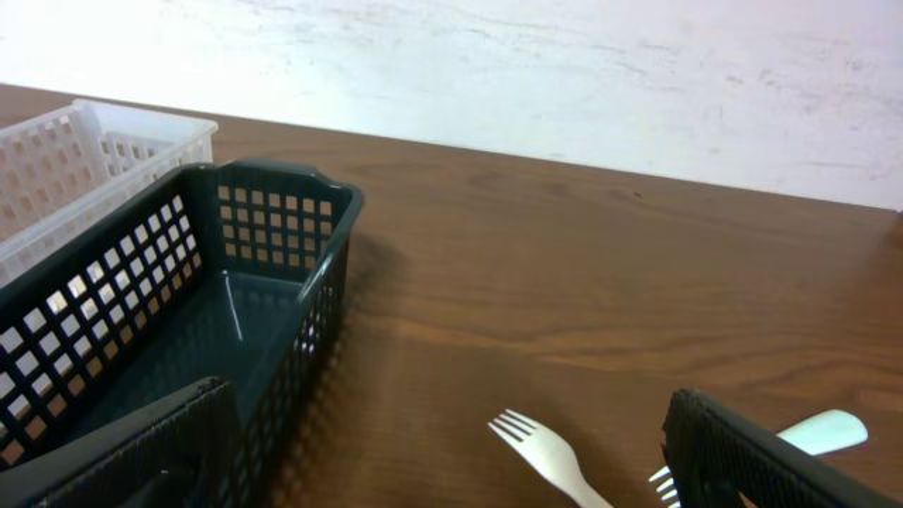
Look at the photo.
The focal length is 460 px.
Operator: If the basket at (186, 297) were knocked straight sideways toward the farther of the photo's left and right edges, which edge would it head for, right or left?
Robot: Right.
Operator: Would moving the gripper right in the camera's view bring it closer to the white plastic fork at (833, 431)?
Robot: Yes.
